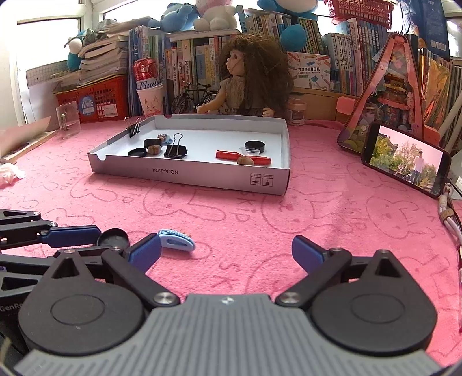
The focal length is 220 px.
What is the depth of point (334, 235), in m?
0.192
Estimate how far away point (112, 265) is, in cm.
7.1
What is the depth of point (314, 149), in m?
0.375
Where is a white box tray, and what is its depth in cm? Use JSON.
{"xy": [206, 133], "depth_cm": 43.5}
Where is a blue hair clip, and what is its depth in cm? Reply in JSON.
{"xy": [172, 239], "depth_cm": 17.6}
